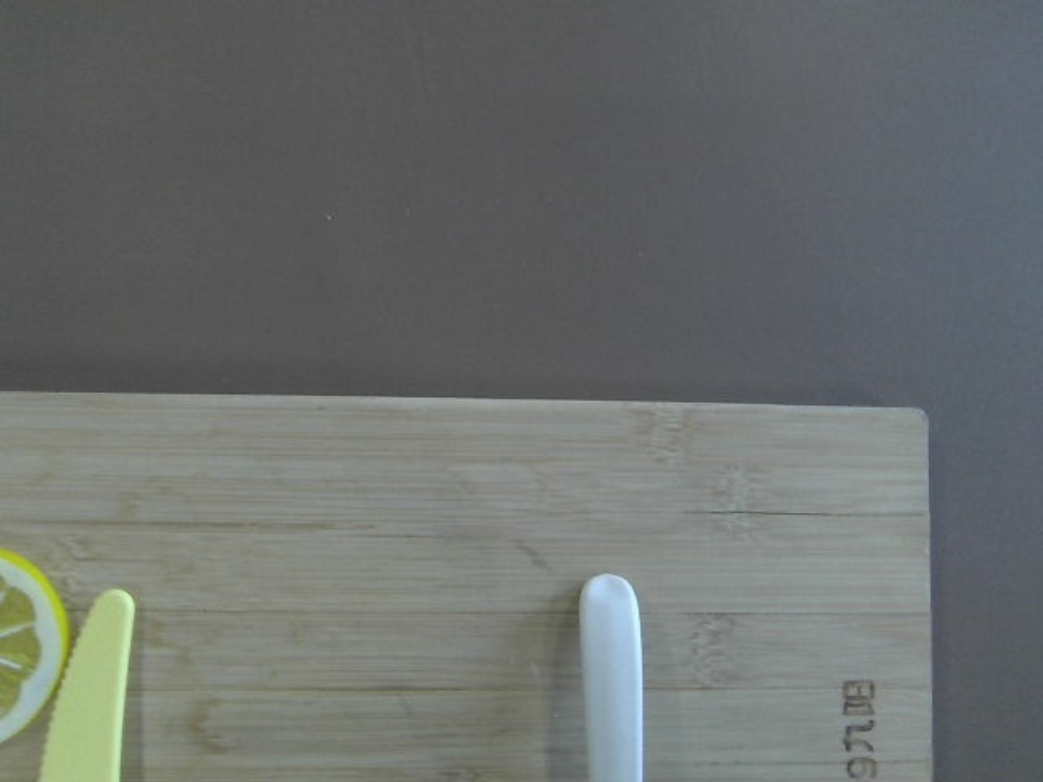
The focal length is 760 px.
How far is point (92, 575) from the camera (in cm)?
21.5
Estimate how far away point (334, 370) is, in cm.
24.1
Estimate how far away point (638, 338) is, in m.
0.248
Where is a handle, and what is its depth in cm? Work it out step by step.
Location: (610, 623)
Edges: (584, 677), (641, 677)
Size in pixels = 641 - 584 = 57 px
Physical size ≈ 1.6 cm
Depth = focal length × physical size / size in pixels = 760 × 1.6 / 57 = 21.3 cm
